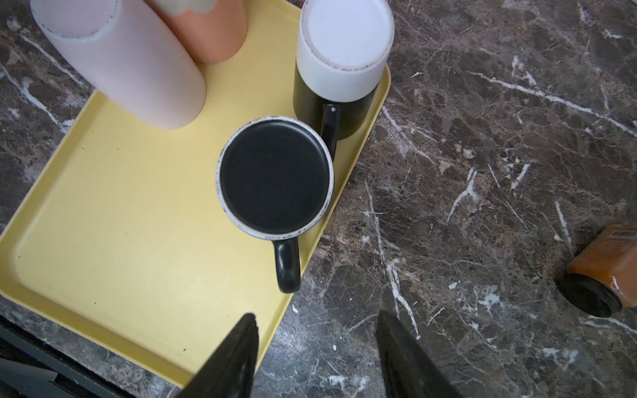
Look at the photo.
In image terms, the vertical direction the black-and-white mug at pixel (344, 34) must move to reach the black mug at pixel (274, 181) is down.
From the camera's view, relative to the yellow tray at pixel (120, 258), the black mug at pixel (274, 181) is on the right.
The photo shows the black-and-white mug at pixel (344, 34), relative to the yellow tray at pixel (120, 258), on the right.
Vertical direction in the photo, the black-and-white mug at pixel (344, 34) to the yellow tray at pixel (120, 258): down.
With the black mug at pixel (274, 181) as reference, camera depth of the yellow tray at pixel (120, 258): farther.
